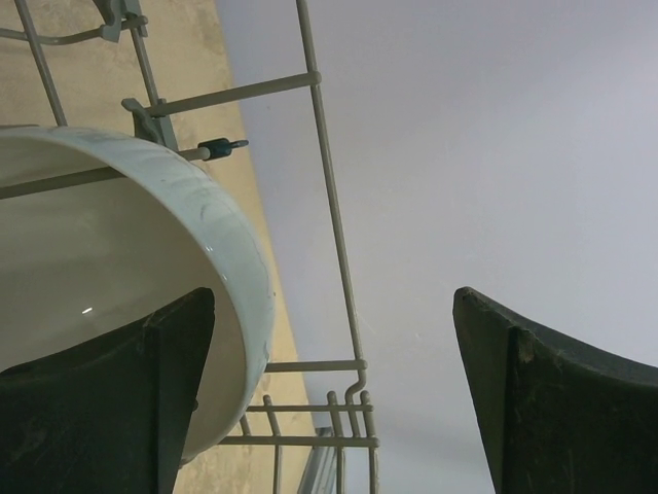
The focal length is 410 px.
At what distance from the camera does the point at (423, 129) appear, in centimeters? 49.7 centimeters
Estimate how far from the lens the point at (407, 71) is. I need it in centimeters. 48.0 centimeters
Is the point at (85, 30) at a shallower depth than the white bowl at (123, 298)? No
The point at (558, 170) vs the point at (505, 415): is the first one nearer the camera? No
